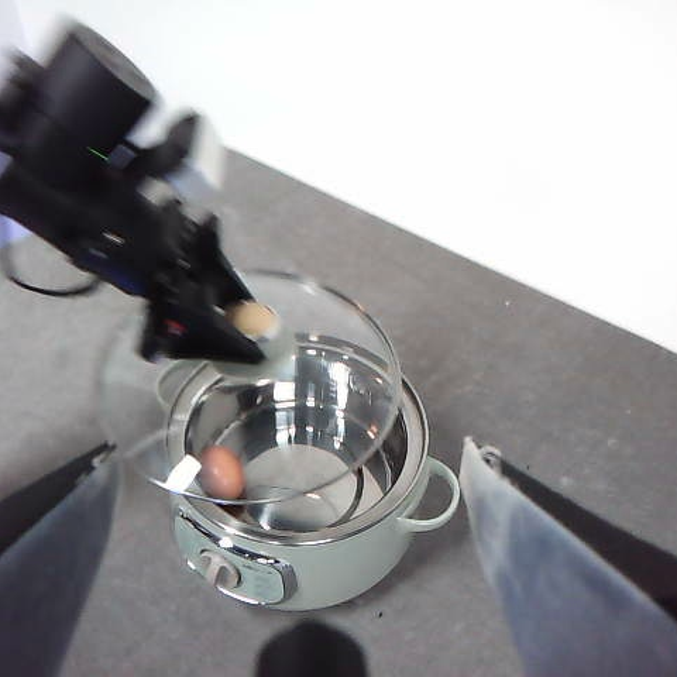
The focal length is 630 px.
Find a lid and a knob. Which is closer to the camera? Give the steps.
Lid: pixel (268, 430), depth ≈ 66.4 cm
Knob: pixel (222, 571), depth ≈ 51.3 cm
Compare the depths: 51.3 < 66.4
Closer: knob
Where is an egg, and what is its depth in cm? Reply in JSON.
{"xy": [222, 476], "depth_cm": 58.1}
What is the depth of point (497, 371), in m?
0.79
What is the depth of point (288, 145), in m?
1.09
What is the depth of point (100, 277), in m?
0.41
